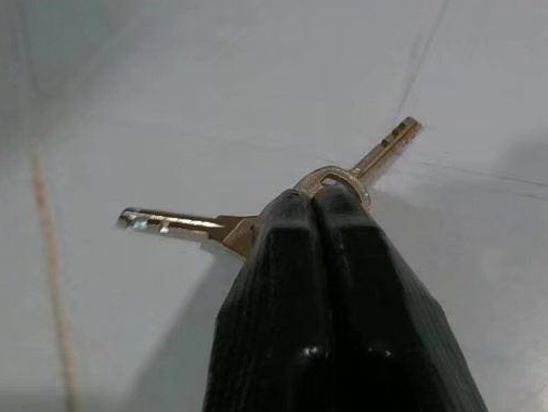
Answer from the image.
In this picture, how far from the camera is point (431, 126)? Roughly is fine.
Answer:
13cm
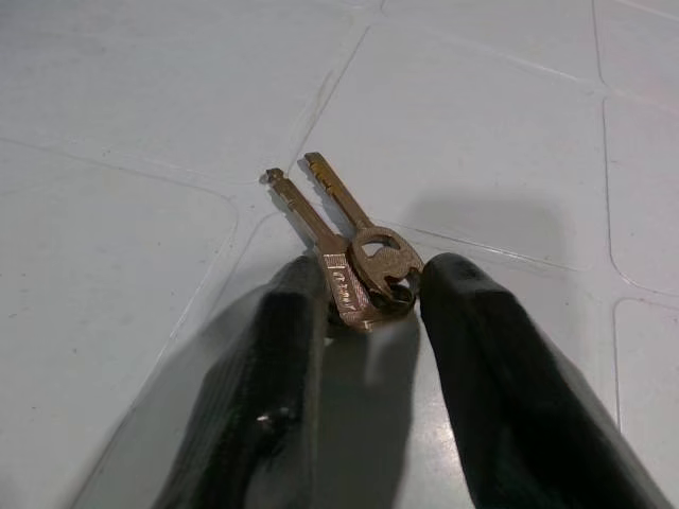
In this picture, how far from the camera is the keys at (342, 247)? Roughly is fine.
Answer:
12cm
